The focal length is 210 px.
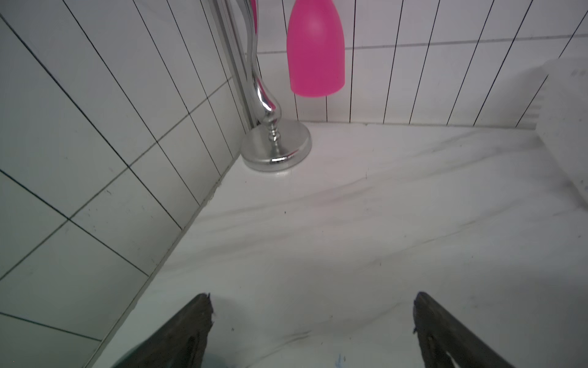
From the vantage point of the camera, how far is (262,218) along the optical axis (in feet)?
1.030

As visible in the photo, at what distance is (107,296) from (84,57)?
274 mm

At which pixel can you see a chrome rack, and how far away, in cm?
(277,143), 41.6 cm

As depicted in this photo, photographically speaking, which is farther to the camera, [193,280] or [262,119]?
[262,119]

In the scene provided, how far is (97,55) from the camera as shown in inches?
9.45

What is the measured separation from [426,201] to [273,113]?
28.9 centimetres

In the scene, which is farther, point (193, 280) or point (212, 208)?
point (212, 208)

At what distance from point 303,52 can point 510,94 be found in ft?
1.322

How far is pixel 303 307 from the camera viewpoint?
8.93 inches

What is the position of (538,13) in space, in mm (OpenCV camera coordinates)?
(355, -245, 312)

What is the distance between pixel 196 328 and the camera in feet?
0.260

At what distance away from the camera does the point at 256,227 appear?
0.999 ft

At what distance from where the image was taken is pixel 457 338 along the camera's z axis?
6.4 centimetres

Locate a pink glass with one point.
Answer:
[314,47]

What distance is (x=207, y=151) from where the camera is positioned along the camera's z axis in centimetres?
43.8

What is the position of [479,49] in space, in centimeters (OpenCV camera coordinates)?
(30.2, -21.9, 35.6)

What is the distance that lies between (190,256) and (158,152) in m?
0.166

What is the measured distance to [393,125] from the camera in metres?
0.463

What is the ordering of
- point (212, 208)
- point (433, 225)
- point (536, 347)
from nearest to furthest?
1. point (536, 347)
2. point (433, 225)
3. point (212, 208)
